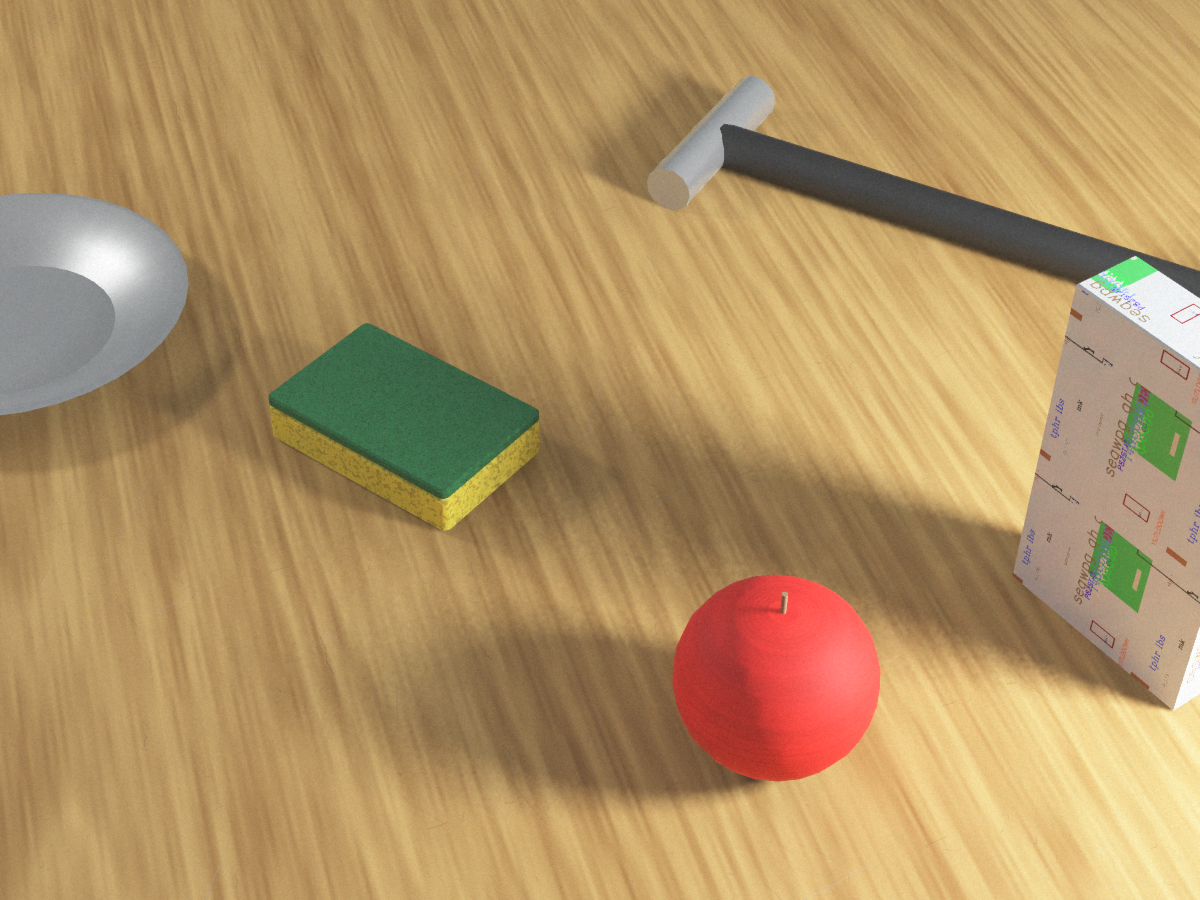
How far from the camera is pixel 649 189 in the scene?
1115mm

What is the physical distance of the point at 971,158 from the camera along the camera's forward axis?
3.800ft

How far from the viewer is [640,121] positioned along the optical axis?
1.182 m

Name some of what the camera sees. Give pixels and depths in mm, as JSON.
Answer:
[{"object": "hammer", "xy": [877, 193], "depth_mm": 1096}]

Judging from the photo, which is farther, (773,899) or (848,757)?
(848,757)

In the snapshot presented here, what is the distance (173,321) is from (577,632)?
10.94 inches

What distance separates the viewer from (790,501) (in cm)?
94.4

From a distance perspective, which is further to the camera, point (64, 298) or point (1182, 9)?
point (1182, 9)

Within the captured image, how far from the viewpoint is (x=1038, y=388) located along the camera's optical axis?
100.7cm

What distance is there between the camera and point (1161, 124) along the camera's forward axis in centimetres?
118.7

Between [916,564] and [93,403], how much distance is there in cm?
41.1

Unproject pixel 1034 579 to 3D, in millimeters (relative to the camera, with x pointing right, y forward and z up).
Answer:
(195, 896, -58)

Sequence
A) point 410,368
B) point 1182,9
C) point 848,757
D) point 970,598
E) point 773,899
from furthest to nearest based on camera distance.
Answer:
point 1182,9
point 410,368
point 970,598
point 848,757
point 773,899

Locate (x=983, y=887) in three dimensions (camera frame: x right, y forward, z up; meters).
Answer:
(0.151, 0.784, -0.172)

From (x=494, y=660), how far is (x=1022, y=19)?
0.632 metres

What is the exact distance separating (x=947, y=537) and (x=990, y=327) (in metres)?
0.161

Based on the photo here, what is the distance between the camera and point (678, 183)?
1.102 meters

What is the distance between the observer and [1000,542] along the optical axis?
926 millimetres
